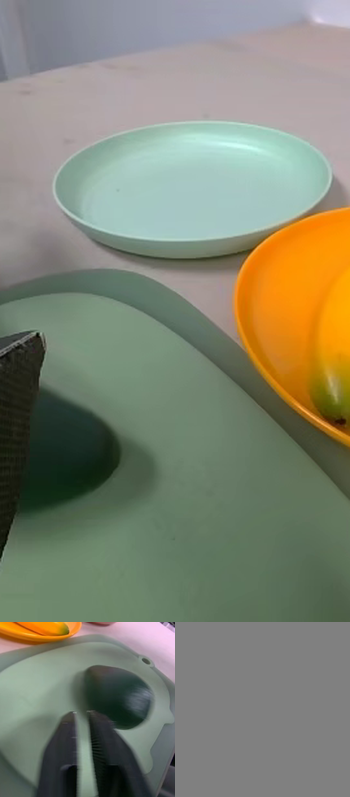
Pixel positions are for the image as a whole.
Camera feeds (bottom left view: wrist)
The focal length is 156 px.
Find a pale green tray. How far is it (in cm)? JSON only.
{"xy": [20, 697], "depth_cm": 15.0}
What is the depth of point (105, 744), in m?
0.07
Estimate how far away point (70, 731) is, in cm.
7.4
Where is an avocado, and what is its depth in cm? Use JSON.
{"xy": [119, 700], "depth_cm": 14.4}
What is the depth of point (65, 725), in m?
0.08
